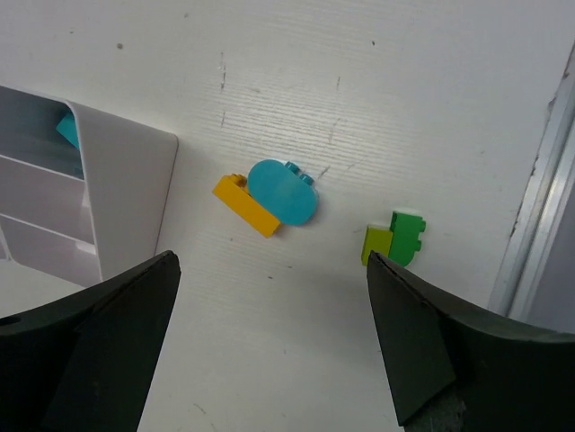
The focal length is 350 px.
Question: What is the distance between the camera and the orange brick @ <244, 205>? Roughly is fine.
Answer: 30 cm

Question: Report the depth value at pixel <396, 343>. Roughly is fine.
Answer: 11 cm

Question: Does the camera see pixel <445, 373> from a shorter distance than pixel <24, 231>? Reply YES or NO.
Answer: YES

Question: Give me the range from the camera to pixel <412, 198>. Roughly is fine.
Answer: 30 cm

Question: With pixel <445, 389> as zero, what's the depth of pixel <213, 82>? Roughly is fine.
Answer: 25 cm

Question: What's the distance to pixel <131, 157> from the camera position? Roughly is fine.
Answer: 27 cm

Question: distance from the orange brick @ <244, 205> to pixel <445, 373>? Roughly is fine.
Answer: 24 cm

Question: Estimate how far pixel <213, 82> lies from pixel <445, 389> in the physical scene. Roughly is fine.
Answer: 32 cm

